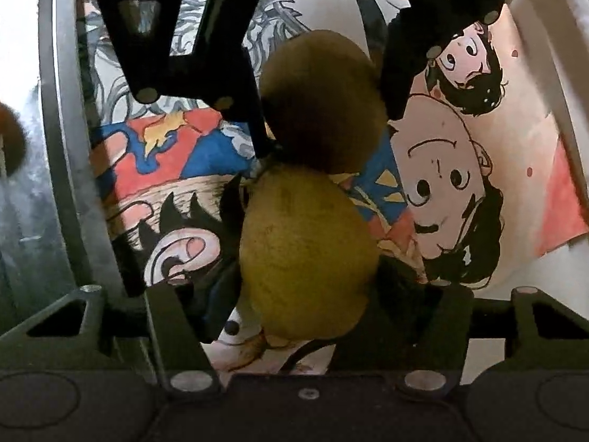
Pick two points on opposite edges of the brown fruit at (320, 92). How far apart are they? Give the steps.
True span ≈ 6.2 cm
Endpoints: (307, 31), (338, 174)
Span in pixels = √((338 − 307)² + (174 − 31)²) = 146 px
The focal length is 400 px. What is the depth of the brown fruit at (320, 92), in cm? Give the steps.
Depth = focal length × true span / span in pixels = 400 × 6.2 / 146 = 17.0 cm
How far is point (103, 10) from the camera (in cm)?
8.7
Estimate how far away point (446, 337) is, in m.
0.07
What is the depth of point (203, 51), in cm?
11.6
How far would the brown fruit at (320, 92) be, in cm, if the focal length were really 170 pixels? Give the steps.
Depth = focal length × true span / span in pixels = 170 × 6.2 / 146 = 7.2 cm
